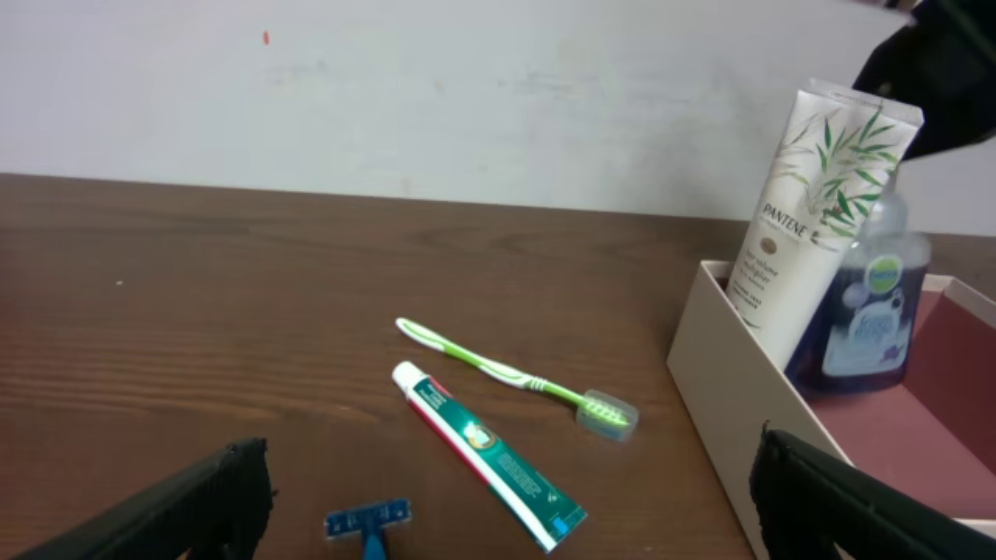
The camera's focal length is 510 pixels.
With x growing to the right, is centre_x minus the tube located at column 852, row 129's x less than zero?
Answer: yes
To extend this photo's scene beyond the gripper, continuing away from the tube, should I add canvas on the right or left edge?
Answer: left
